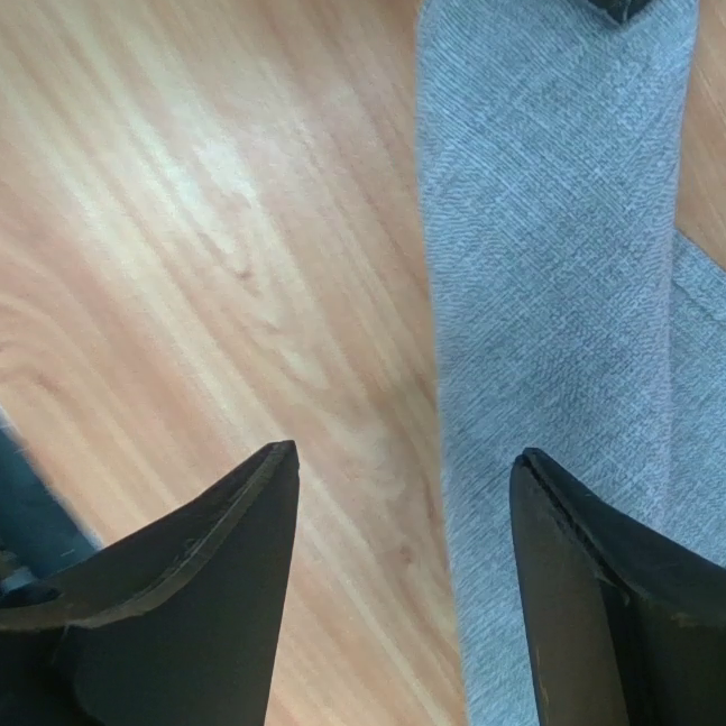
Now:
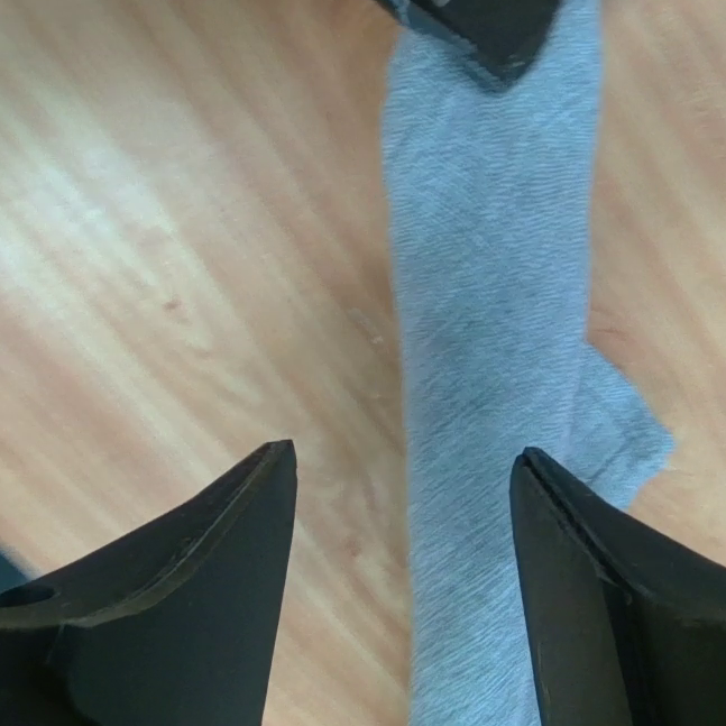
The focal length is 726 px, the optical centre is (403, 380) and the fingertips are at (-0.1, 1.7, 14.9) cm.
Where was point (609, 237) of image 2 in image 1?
out of view
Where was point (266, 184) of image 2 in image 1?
[356, 156]
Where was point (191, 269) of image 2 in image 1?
[267, 240]
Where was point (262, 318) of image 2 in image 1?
[335, 299]
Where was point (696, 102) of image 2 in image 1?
out of view
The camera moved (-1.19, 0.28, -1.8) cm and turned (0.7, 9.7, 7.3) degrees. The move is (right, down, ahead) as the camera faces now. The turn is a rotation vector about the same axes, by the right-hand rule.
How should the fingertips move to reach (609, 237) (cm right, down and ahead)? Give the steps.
In image 1: out of view, so can't triangulate
Depth by eye ≈ 20.7 cm
Right of the camera = (x - centre x) · depth / focal length = (609 - 403) · 20.7 / 726 = 5.9 cm
Down from the camera = (y - centre y) · depth / focal length = (237 - 380) · 20.7 / 726 = -4.1 cm
Offset = (right, down, depth) - fingertips = (5.9, -4.1, 20.7) - (-0.1, 1.7, 14.9) = (6.0, -5.8, 5.8) cm
Would closing now pinch that exact spot? no
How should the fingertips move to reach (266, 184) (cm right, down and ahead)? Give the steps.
In image 1: (356, 156)
Lens distortion: small
Corrected for the turn = (356, 156) rotated by (-0.7, -9.7, -7.3) degrees = (202, 175)
Parallax in x = 202 - 266 = -64 px
Pixels from centre = 202 - 403 = -201 px
Depth = (focal length · move right - pixels from centre · move ahead) / parallax = (726 · (-1.19) - (-201) · (-1.8)) / (-64) = (-863.94 - 361.8) / (-64) = -1225.74 / (-64) = 19.2 cm
Right of the camera = (x - centre x) · depth / focal length = (266 - 403) · 19.2 / 726 = -3.6 cm
Down from the camera = (y - centre y) · depth / focal length = (184 - 380) · 19.2 / 726 = -5.2 cm
Offset = (right, down, depth) - fingertips = (-3.6, -5.2, 19.2) - (-0.1, 1.7, 14.9) = (-3.5, -6.9, 4.3) cm
Would closing now pinch that exact spot? no
